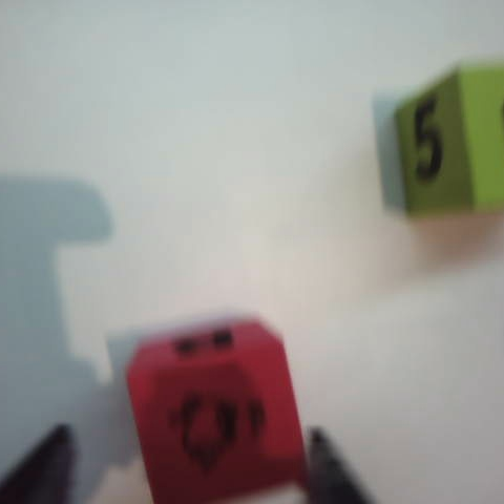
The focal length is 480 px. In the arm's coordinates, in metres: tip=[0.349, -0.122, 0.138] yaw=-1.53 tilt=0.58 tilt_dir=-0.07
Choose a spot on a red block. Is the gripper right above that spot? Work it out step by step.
Red block: at (212, 399)
Spot straight below the gripper: (191, 388)
Error right in the image ≈ 0.006 m
Error up in the image ≈ -0.003 m
Image right, in the arm's axes = (cos(yaw), sin(yaw)) = (cos(-1.53), sin(-1.53)) = (0.041, -0.999)
Image up, in the arm's axes = (-sin(yaw), cos(yaw)) = (0.999, 0.041)
Move = error right × image right + error up × image up = 0.006 × (0.041, -0.999) + (-0.003) × (0.999, 0.041) = (-0.003, -0.006) m
New position = tip + move = (0.349, -0.122) + (-0.003, -0.006) = (0.346, -0.128) m
Distance to move = √((-0.003)² + (-0.006)²) = 0.007 m
Lined up (within 0.02 m)? 0.007 < 0.02, so yes
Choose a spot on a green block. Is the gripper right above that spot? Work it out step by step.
Green block: at (481, 133)
Spot straight below the gripper: (191, 388)
Error right in the image ≈ 0.094 m
Error up in the image ≈ 0.084 m
Image right, in the arm's axes = (cos(yaw), sin(yaw)) = (cos(-1.53), sin(-1.53)) = (0.041, -0.999)
Image up, in the arm's axes = (-sin(yaw), cos(yaw)) = (0.999, 0.041)
Move = error right × image right + error up × image up = 0.094 × (0.041, -0.999) + 0.084 × (0.999, 0.041) = (0.088, -0.090) m
New position = tip + move = (0.349, -0.122) + (0.088, -0.090) = (0.437, -0.212) m
Distance to move = √(0.088² + (-0.090)²) = 0.126 m
Lined up (within 0.02 m)? 0.126 ≥ 0.02, so no
